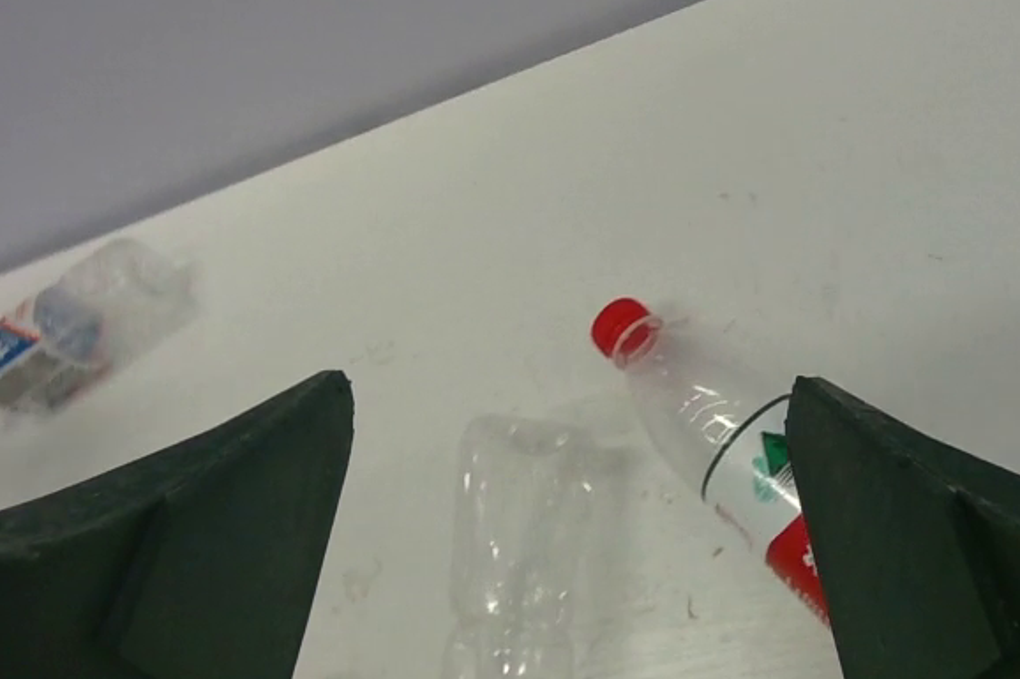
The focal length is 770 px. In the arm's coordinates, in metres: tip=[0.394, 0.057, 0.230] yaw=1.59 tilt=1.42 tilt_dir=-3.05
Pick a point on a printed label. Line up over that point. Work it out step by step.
Printed label: at (752, 487)
Spot straight below the gripper: (776, 559)
Error right in the image ≈ -0.003 m
Error up in the image ≈ 0.026 m
Image right, in the arm's axes = (cos(yaw), sin(yaw)) = (cos(1.59), sin(1.59)) = (-0.019, 1.000)
Image up, in the arm's axes = (-sin(yaw), cos(yaw)) = (-1.000, -0.019)
Move = error right × image right + error up × image up = -0.003 × (-0.019, 1.000) + 0.026 × (-1.000, -0.019) = (-0.026, -0.003) m
Goal = tip + move = (0.394, 0.057) + (-0.026, -0.003) = (0.368, 0.054) m
Length of the move = √((-0.026)² + (-0.003)²) = 0.026 m
Lined up already (within 0.02 m)? 0.026 ≥ 0.02, so no
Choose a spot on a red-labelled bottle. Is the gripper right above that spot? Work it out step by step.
Red-labelled bottle: at (712, 408)
Spot straight below the gripper: (776, 559)
Error right in the image ≈ -0.024 m
Error up in the image ≈ 0.071 m
Image right, in the arm's axes = (cos(yaw), sin(yaw)) = (cos(1.59), sin(1.59)) = (-0.019, 1.000)
Image up, in the arm's axes = (-sin(yaw), cos(yaw)) = (-1.000, -0.019)
Move = error right × image right + error up × image up = -0.024 × (-0.019, 1.000) + 0.071 × (-1.000, -0.019) = (-0.071, -0.025) m
Goal = tip + move = (0.394, 0.057) + (-0.071, -0.025) = (0.323, 0.032) m
Length of the move = √((-0.071)² + (-0.025)²) = 0.075 m
Lined up (within 0.02 m)? 0.075 ≥ 0.02, so no
